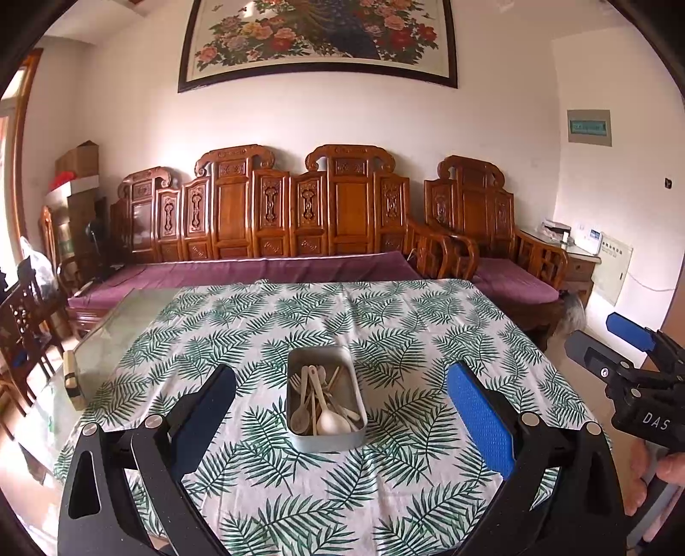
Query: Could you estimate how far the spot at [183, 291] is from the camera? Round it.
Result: ~0.8 meters
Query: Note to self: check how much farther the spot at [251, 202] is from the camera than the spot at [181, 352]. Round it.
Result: ~0.9 meters
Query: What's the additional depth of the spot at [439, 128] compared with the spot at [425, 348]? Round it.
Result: ~0.8 meters
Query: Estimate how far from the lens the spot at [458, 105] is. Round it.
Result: ~1.3 meters
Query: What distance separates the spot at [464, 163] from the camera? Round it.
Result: ~1.4 meters
